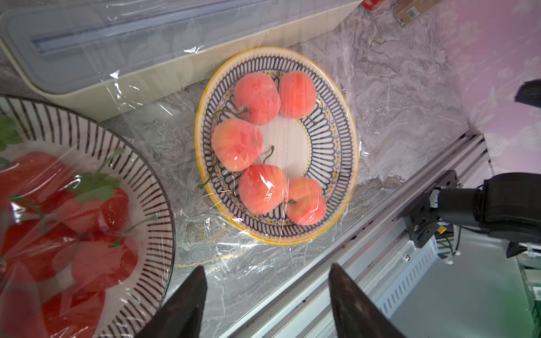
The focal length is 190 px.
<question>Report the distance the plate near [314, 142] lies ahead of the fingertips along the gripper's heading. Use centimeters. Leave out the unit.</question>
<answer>18.3</answer>
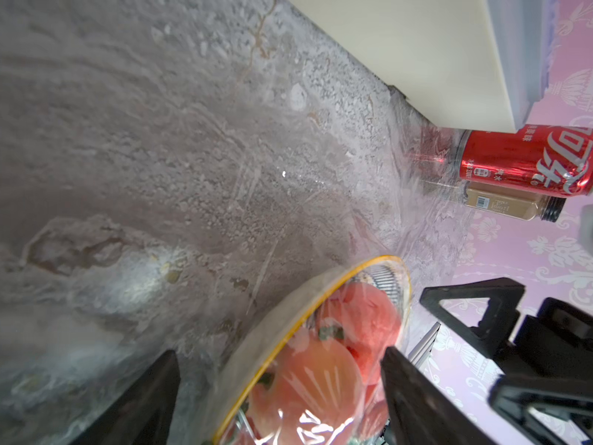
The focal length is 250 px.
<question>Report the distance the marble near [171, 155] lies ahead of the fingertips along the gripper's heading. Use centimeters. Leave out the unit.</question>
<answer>1.8</answer>
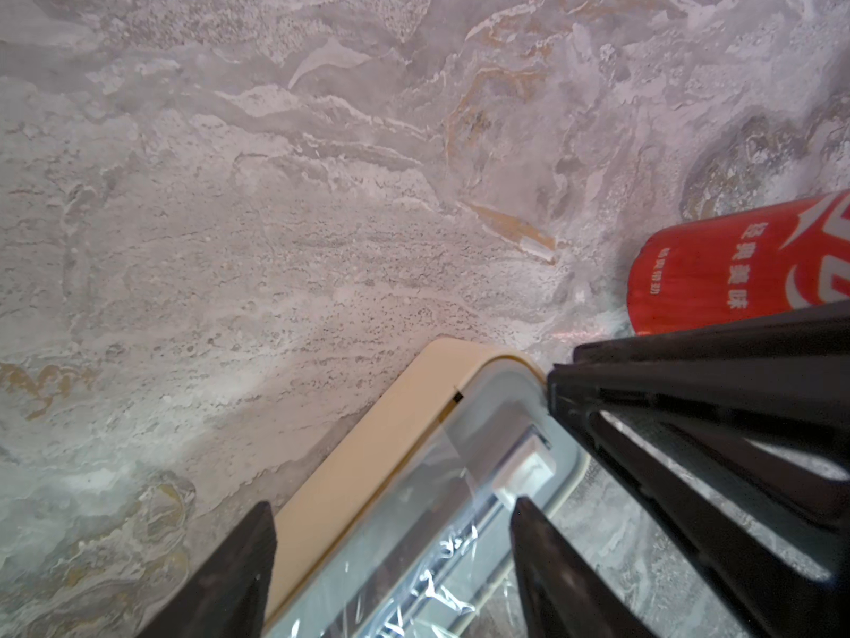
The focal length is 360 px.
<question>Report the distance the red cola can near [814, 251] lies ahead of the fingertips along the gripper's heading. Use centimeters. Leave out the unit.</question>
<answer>4.8</answer>
